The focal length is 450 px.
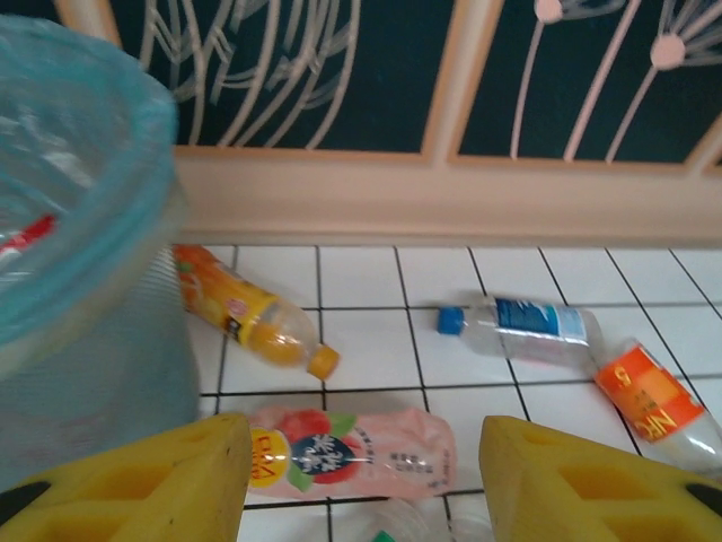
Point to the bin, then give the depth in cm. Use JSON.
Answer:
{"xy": [102, 361], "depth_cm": 21.3}

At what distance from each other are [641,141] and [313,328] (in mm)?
456

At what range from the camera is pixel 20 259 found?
15.0 centimetres

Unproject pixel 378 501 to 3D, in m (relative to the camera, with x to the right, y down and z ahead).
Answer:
(0.016, 0.192, 0.373)

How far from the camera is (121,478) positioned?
0.231 ft

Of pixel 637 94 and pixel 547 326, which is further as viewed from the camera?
pixel 637 94

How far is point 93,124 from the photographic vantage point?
10.93 inches

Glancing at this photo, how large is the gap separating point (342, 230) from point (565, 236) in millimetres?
314

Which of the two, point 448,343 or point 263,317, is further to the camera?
point 448,343

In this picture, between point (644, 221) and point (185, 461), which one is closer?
point (185, 461)

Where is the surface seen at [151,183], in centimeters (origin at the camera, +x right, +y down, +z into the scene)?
(-8.8, -3.8, 18.9)

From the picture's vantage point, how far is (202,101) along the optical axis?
0.46 metres

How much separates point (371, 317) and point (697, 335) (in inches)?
15.50

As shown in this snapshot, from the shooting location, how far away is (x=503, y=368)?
473 mm

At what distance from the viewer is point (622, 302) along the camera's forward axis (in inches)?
21.85

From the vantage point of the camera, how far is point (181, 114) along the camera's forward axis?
46.5 centimetres

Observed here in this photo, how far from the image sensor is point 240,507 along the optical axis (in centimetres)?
9.0

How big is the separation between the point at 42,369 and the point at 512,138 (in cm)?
50.0
